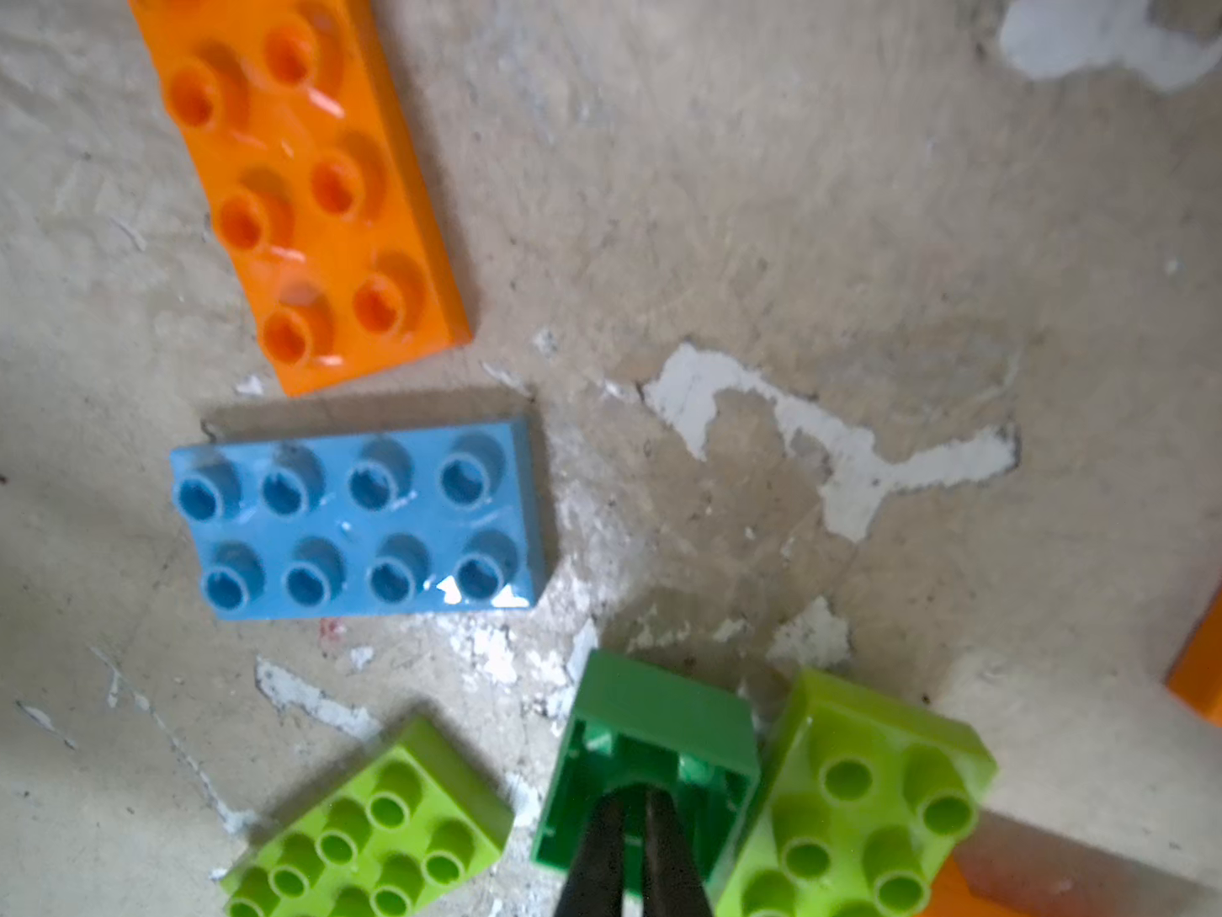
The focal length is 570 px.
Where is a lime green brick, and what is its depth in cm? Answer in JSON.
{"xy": [408, 829], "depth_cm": 11.9}
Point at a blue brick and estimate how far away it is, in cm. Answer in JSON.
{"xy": [386, 520], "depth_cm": 9.9}
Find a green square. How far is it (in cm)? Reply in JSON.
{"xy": [661, 731], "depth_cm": 9.2}
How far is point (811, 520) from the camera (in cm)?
10.2
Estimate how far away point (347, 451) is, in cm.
9.7
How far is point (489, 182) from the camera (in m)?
0.09
